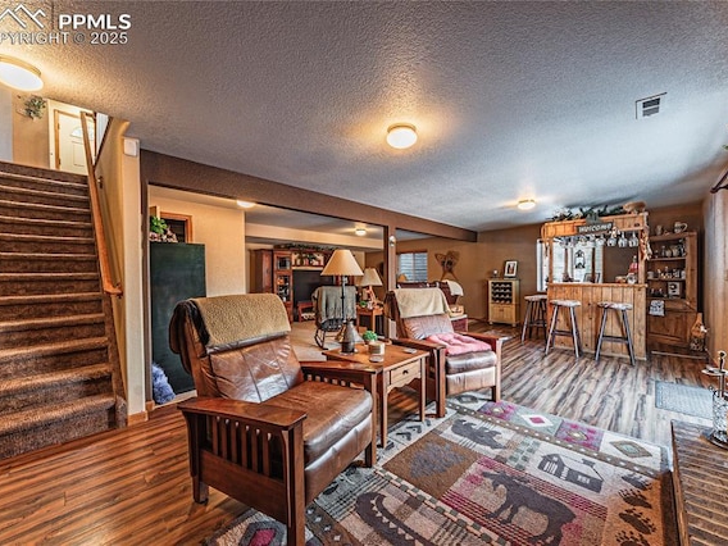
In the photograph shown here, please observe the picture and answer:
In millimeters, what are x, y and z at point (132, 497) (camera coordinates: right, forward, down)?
(-1248, 1790, 1223)

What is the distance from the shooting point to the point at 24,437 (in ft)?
7.46

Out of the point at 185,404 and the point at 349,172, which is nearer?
the point at 185,404

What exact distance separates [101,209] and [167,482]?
3.13 meters

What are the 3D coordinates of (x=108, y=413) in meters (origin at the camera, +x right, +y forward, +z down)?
(-1.99, 2.59, 1.10)

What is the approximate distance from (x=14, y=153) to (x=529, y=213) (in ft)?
27.3

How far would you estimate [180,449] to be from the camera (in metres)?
2.26

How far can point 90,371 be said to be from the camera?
8.89 ft

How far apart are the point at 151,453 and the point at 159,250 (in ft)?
6.22

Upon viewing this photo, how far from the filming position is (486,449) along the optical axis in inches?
83.5

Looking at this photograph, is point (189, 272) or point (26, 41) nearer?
point (26, 41)

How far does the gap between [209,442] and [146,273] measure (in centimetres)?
187

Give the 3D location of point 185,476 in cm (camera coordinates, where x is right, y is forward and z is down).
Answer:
(-106, 196, 122)

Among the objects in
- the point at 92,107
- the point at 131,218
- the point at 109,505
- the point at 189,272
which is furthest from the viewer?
the point at 189,272

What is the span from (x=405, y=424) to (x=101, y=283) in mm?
3201

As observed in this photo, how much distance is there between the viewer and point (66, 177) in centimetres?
425

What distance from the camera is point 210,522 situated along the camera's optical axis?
1.60 m

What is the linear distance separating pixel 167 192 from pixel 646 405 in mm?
6041

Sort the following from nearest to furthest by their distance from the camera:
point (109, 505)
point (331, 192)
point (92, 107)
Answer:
point (109, 505) → point (92, 107) → point (331, 192)

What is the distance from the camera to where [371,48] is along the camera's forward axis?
1580mm

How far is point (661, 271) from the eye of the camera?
5.00 metres

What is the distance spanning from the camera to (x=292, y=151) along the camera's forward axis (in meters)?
2.97

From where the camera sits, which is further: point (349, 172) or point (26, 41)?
point (349, 172)
